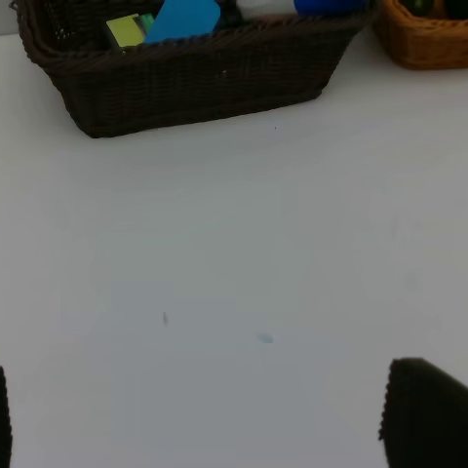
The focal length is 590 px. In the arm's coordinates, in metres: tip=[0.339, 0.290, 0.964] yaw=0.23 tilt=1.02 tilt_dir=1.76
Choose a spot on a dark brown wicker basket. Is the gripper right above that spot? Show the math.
Dark brown wicker basket: pixel (194, 84)
Where the gripper would land: below the image
Offset right in the image ≈ 0.024 m
Offset up in the image ≈ 0.341 m
Image right, in the arm's axes = (cos(yaw), sin(yaw)) = (cos(0.23), sin(0.23)) = (0.974, 0.228)
Image up, in the arm's axes = (-sin(yaw), cos(yaw)) = (-0.228, 0.974)
Move = offset right · image right + offset up · image up = 0.024 · (0.974, 0.228) + 0.341 · (-0.228, 0.974) = (-0.054, 0.338) m
New position = tip + move = (0.339, 0.290) + (-0.054, 0.338) = (0.285, 0.628) m
Distance to move = √((-0.054)² + 0.338²) = 0.342 m
Lined up (within 0.02 m)? 0.342 ≥ 0.02, so no
